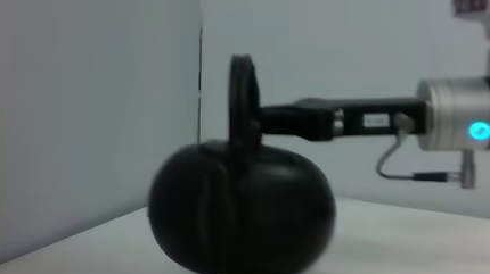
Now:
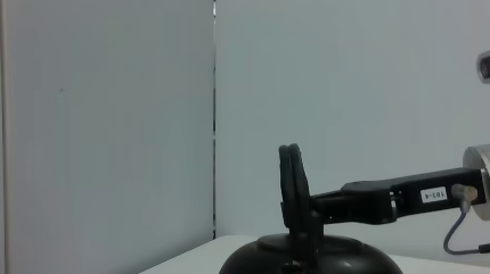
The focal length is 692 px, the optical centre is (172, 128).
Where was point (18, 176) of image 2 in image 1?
[0, 119]
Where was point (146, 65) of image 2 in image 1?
[126, 14]
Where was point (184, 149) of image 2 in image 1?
[163, 98]
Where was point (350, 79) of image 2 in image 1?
[326, 31]
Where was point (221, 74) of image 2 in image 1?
[201, 25]
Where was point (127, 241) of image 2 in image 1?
[106, 185]
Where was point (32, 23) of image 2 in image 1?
out of view
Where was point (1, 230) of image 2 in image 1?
out of view
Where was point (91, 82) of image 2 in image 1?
[72, 29]
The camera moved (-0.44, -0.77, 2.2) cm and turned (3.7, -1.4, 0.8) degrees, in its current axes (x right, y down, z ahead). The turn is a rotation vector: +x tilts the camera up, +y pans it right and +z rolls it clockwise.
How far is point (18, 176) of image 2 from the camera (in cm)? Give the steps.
Same point in image 1: (0, 119)
Lens distortion: small
Corrected for the turn = (0, 119) rotated by (-3.7, 1.4, -0.8) degrees = (18, 166)
Shift in y = 166 - 176 = -10 px
Pixels from centre = 166 - 128 = 38 px
Depth = (focal length * move down - pixels from centre * move ahead) / shift = (692 * (-0.77) - 38 * 2.2) / (-10) = (-532.84 - 83.6) / (-10) = -616.44 / (-10) = 61.6 cm
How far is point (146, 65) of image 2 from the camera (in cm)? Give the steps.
Same point in image 1: (126, 14)
Lens distortion: small
Corrected for the turn = (126, 14) rotated by (-3.7, 1.4, -0.8) degrees = (142, 60)
Shift in y = 60 - 65 = -5 px, too small to triangulate
Depth: about 78.0 cm
